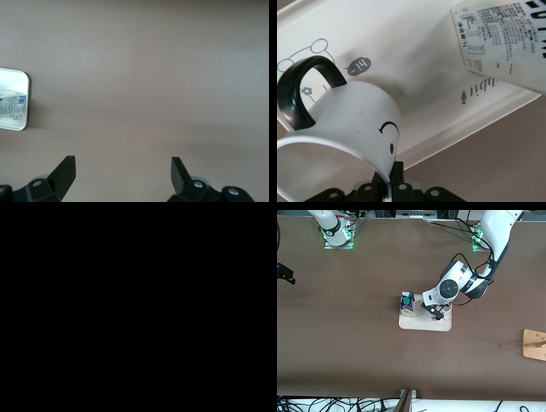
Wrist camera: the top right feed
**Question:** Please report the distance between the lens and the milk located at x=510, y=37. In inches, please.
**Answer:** 5.9

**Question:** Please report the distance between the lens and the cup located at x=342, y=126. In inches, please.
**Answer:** 4.7

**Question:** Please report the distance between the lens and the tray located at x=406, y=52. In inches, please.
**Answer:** 8.4

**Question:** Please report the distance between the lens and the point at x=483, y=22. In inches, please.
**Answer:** 6.6

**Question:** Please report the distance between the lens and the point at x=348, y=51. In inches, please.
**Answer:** 8.0

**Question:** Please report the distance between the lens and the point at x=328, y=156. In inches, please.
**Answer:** 6.9

